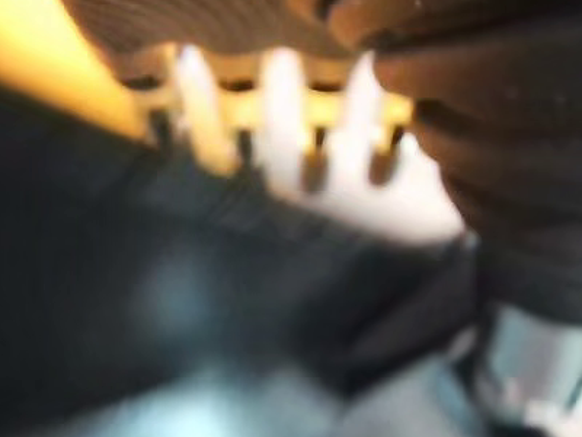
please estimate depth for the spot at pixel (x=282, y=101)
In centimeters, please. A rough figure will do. 16
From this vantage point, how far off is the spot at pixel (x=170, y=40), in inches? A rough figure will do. 3
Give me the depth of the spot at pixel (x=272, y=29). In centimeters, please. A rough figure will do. 8
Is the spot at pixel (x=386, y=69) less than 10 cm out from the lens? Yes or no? yes
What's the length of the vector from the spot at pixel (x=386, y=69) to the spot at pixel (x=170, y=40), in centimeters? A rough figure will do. 4
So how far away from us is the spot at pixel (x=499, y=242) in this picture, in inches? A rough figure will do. 3
